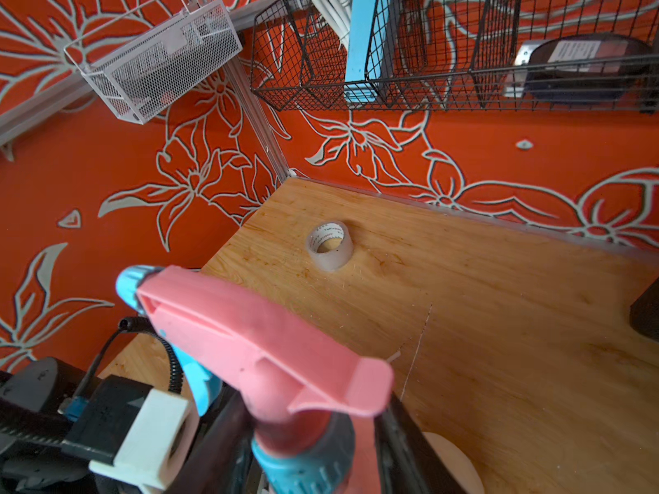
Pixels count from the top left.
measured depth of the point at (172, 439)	13.4 centimeters
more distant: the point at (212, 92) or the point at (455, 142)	the point at (212, 92)
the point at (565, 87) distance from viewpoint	24.7 centimeters
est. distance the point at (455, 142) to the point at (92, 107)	69.0 centimeters
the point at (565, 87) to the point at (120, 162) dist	72.8 centimeters
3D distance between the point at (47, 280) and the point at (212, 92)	52.7 centimeters
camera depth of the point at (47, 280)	52.7 centimeters
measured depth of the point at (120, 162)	56.6 centimeters
